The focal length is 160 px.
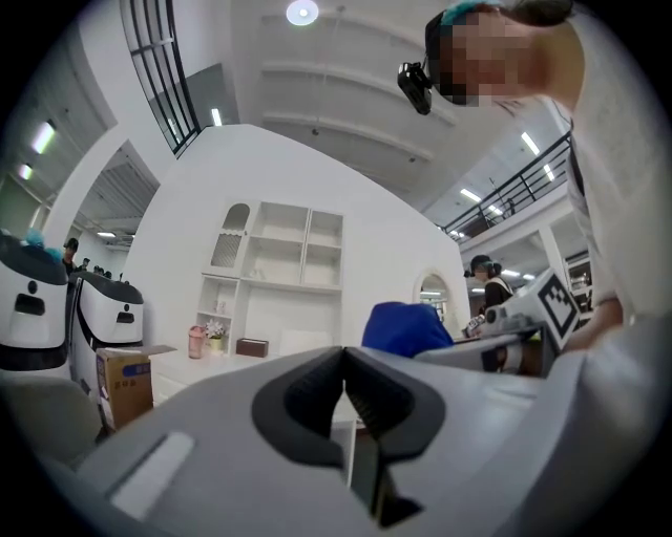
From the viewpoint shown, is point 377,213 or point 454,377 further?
point 377,213

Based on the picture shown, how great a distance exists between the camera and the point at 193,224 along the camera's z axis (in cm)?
120.3

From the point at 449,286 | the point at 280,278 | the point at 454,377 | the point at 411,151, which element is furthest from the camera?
the point at 411,151

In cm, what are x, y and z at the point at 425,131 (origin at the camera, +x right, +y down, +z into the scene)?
(261.2, -414.0, 353.5)

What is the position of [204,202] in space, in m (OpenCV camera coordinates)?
(-1.412, -0.683, 1.289)

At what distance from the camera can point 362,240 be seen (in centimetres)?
154.9

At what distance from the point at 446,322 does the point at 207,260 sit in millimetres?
2238

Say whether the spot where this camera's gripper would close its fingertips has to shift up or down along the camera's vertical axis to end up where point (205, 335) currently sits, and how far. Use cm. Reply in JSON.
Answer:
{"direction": "down", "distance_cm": 31.8}

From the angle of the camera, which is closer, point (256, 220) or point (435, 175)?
point (256, 220)

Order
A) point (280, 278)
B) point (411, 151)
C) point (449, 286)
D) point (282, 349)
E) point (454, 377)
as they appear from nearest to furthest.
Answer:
point (454, 377) < point (282, 349) < point (280, 278) < point (449, 286) < point (411, 151)

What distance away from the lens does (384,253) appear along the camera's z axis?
156.8 cm

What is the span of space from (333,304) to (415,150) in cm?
551.1

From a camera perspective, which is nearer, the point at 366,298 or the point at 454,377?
the point at 454,377

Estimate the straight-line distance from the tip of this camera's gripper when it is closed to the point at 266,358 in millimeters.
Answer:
1133

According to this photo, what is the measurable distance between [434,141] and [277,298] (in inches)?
238.39

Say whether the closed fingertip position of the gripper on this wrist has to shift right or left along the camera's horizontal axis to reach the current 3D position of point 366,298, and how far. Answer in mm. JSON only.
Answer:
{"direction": "right", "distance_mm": 237}

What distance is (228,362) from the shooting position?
711mm

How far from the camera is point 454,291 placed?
165.3 centimetres

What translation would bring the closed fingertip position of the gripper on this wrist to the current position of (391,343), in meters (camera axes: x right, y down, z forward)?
(0.037, 0.013, 0.017)

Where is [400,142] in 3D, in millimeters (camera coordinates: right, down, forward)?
(1910, -3945, 3987)

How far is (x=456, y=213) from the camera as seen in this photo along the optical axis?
5166 millimetres

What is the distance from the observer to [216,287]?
107.4 cm

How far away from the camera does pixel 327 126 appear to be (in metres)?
3.62

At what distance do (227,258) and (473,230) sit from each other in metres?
5.20

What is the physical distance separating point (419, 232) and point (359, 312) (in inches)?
48.95

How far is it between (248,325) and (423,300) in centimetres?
164.7

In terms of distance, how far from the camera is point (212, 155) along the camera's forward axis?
1.48 metres
